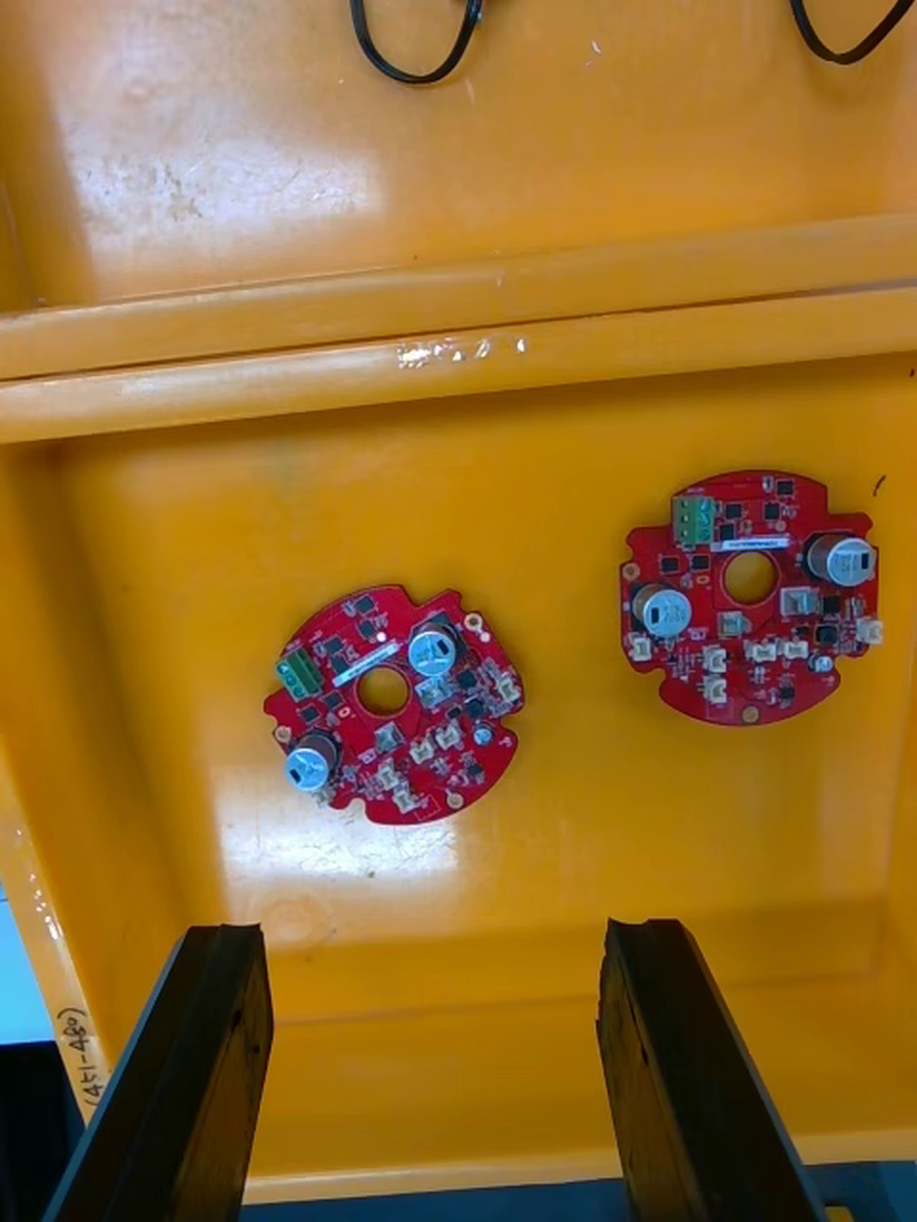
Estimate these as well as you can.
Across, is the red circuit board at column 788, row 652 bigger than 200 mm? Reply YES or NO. NO
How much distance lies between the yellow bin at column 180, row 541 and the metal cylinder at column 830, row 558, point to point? 222 mm
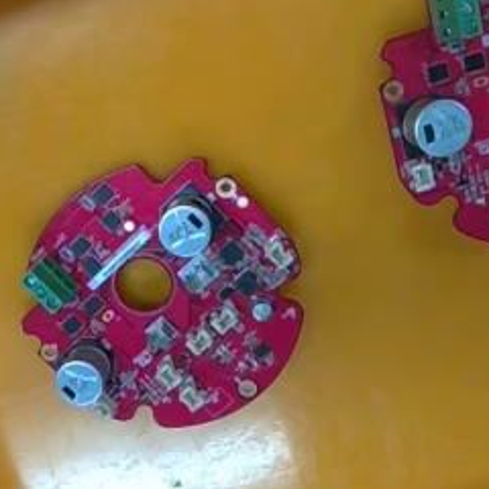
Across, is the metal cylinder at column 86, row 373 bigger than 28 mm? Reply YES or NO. NO
